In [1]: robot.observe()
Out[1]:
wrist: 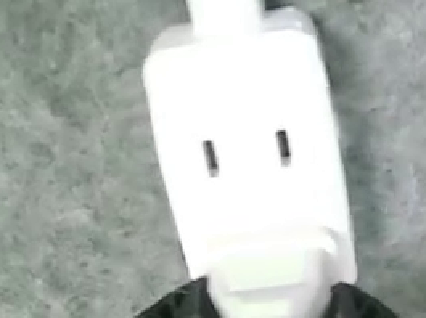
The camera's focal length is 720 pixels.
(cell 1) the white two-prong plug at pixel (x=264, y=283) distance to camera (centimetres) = 12.1
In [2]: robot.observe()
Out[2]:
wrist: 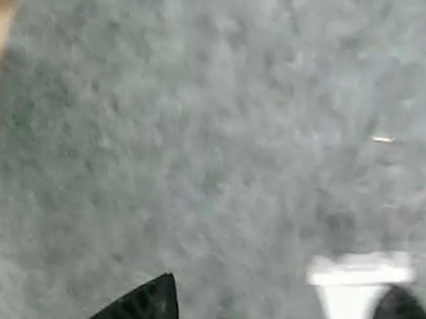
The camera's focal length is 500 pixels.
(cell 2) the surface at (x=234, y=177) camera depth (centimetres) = 14.1
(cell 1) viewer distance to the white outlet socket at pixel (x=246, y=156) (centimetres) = 11.9
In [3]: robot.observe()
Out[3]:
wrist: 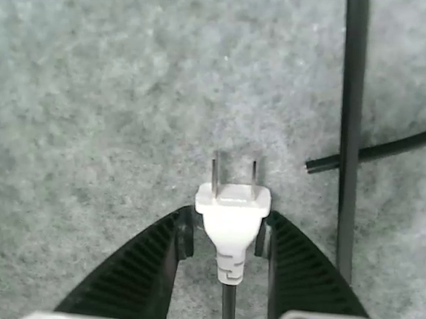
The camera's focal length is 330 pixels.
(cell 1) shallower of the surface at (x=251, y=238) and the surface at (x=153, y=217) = surface at (x=251, y=238)
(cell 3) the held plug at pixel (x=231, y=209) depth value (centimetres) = 10.6
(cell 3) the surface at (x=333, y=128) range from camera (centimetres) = 10.3
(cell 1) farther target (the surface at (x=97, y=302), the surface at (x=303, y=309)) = surface at (x=97, y=302)
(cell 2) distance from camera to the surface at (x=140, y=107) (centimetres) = 14.6
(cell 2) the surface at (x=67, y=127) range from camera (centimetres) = 15.4
